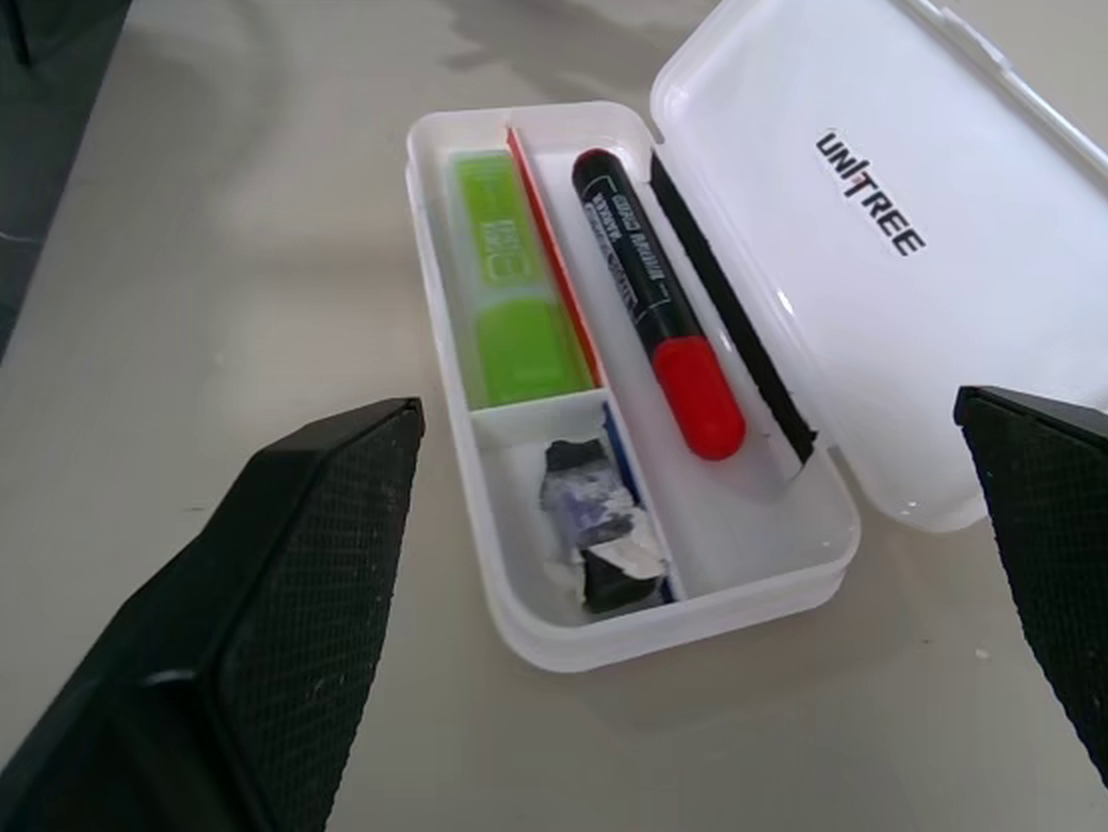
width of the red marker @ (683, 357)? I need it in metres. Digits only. 0.017
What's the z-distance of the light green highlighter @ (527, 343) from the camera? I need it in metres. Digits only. 0.223
